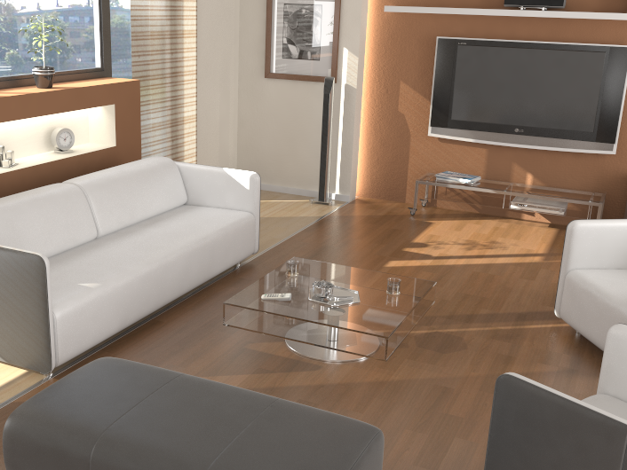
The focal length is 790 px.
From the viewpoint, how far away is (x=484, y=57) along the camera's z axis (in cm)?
693

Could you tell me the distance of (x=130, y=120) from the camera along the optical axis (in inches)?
237

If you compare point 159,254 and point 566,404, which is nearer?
point 566,404

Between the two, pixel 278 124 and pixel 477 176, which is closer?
pixel 477 176

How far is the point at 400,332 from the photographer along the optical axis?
13.1ft

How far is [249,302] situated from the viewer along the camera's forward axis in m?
4.10

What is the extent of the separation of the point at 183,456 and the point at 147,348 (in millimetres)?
1658

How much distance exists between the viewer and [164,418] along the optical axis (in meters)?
2.83

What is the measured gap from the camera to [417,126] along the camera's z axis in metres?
7.40

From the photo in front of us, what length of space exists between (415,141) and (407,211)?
679 mm

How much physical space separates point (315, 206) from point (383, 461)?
427 cm

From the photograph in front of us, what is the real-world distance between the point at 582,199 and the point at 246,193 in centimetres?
285

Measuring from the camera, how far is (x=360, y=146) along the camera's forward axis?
767 centimetres

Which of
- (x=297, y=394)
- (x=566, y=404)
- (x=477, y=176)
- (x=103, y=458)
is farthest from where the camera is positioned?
(x=477, y=176)

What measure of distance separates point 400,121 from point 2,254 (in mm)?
4579

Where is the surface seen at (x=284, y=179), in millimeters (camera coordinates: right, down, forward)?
(-288, -548, 7795)

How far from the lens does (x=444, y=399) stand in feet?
12.6

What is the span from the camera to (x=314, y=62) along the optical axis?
7.37 metres

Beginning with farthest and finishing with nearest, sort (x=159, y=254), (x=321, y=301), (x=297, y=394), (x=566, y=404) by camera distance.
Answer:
(x=159, y=254)
(x=321, y=301)
(x=297, y=394)
(x=566, y=404)

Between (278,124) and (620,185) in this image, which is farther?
(278,124)

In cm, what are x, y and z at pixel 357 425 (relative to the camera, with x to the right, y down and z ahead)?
(16, 70, 289)

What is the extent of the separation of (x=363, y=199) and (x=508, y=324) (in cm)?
308

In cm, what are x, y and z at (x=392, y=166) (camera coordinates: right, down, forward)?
(76, -66, 759)
